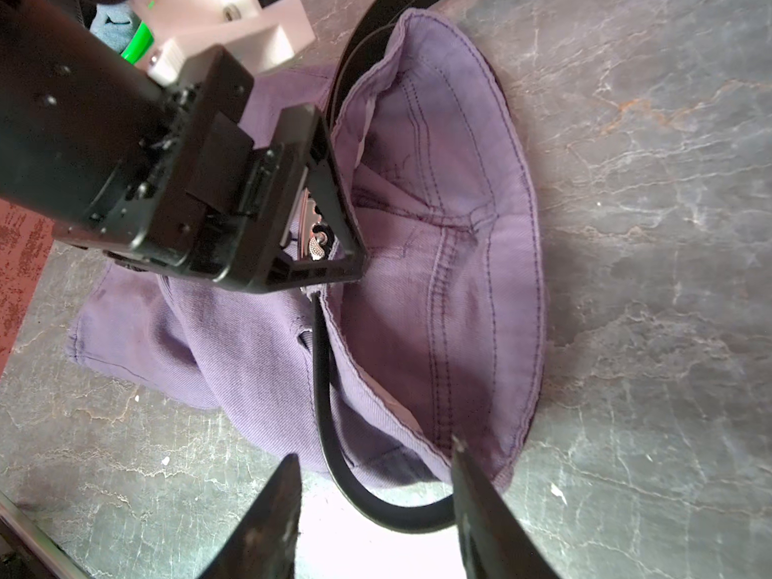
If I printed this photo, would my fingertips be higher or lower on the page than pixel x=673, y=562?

higher

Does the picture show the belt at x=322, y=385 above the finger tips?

yes

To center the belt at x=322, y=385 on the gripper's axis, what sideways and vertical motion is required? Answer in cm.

left 2.9, down 3.5

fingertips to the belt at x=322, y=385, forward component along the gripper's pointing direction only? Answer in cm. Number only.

7.4

